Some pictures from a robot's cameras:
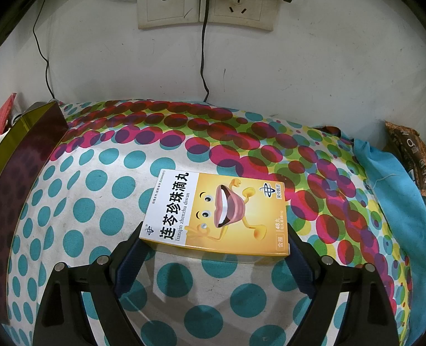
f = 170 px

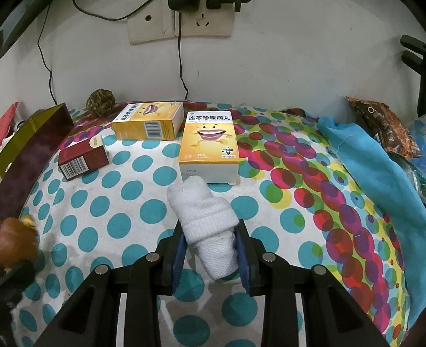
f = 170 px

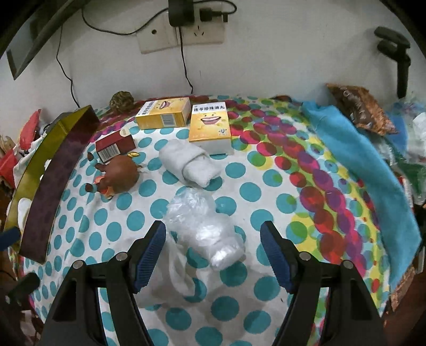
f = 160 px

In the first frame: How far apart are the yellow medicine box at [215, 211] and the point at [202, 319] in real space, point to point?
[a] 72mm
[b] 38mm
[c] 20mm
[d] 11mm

[a] 72mm

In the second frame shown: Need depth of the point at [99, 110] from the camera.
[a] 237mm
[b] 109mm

[a] 237mm

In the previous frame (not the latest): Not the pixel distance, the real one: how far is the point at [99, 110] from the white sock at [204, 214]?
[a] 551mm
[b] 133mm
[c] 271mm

[c] 271mm

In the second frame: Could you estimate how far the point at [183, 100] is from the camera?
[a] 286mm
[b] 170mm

[a] 286mm

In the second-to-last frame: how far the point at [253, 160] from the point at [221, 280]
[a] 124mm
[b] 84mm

[a] 124mm

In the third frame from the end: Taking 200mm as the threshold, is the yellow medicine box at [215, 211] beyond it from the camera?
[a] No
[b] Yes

[a] No

